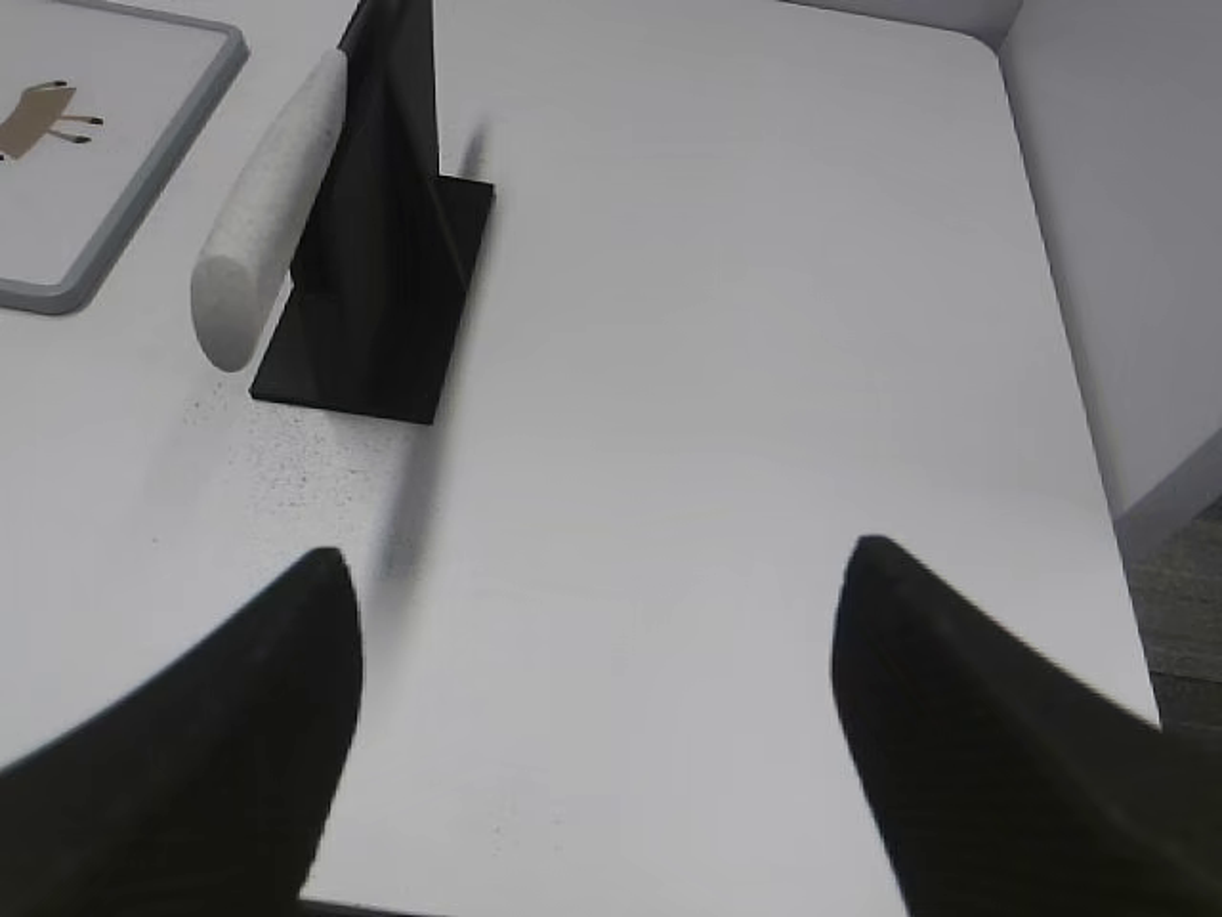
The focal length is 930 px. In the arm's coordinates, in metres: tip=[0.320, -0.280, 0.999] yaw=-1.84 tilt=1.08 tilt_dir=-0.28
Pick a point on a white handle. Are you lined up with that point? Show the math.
White handle: at (239, 272)
Where the gripper would land, going straight down: below the image
Error right in the image: about -0.094 m
Error up in the image: about 0.133 m
Image right, in the arm's axes = (cos(yaw), sin(yaw)) = (cos(-1.84), sin(-1.84)) = (-0.266, -0.964)
Image up, in the arm's axes = (-sin(yaw), cos(yaw)) = (0.964, -0.266)
Move = error right * image right + error up * image up = -0.094 * (-0.266, -0.964) + 0.133 * (0.964, -0.266) = (0.153, 0.055) m
Goal = tip + move = (0.320, -0.280) + (0.153, 0.055) = (0.473, -0.225) m
Length of the move = sqrt(0.153^2 + 0.055^2) = 0.163 m
Lined up (within 0.02 m)? 0.163 >= 0.02, so no
